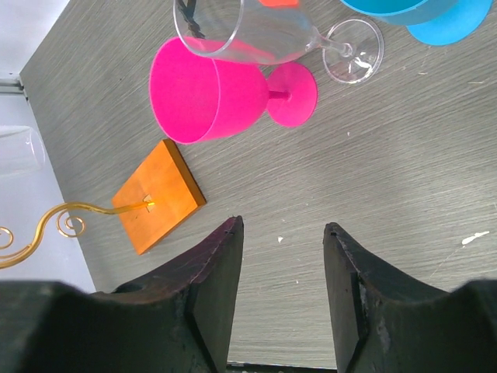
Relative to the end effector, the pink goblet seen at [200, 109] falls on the left.
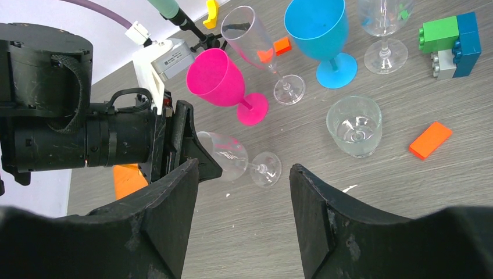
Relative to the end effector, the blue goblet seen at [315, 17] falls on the right.
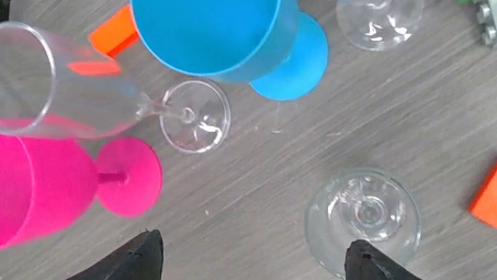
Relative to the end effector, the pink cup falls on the left.
